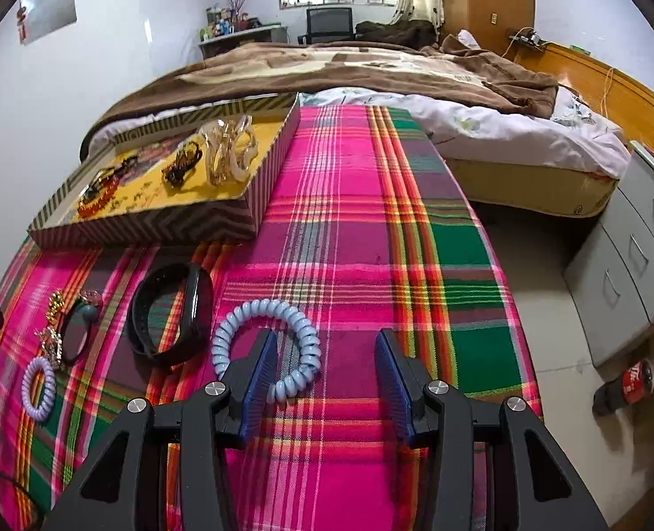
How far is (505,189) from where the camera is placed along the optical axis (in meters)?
0.582

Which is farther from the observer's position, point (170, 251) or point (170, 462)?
point (170, 251)

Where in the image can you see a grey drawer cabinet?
(635, 262)

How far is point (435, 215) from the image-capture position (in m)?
0.183

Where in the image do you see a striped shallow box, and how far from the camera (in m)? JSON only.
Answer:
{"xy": [148, 232], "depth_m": 0.169}

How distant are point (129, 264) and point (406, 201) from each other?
0.218 metres

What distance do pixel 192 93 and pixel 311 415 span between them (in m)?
0.908

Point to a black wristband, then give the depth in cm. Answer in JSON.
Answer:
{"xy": [171, 314], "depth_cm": 14.2}

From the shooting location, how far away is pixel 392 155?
9.48 inches

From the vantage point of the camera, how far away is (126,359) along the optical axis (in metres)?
0.121

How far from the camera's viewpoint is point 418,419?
0.224 ft

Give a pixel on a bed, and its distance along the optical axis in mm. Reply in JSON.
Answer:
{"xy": [370, 77], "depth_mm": 679}

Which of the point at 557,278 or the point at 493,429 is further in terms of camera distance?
the point at 557,278

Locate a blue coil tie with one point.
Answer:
[268,347]

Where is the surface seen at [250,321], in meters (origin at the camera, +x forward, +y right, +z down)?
(0.137, -0.040, 0.029)

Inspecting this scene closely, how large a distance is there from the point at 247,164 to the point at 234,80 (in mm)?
744

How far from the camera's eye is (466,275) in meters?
0.149

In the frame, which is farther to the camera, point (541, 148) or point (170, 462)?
point (541, 148)

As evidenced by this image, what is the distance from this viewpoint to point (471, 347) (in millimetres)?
121

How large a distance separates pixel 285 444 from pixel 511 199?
2.518 ft

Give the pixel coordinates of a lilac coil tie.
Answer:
(37, 389)

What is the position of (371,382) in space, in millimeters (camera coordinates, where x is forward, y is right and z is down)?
(115, 20, 53)

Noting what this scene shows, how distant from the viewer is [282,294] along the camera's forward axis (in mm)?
148
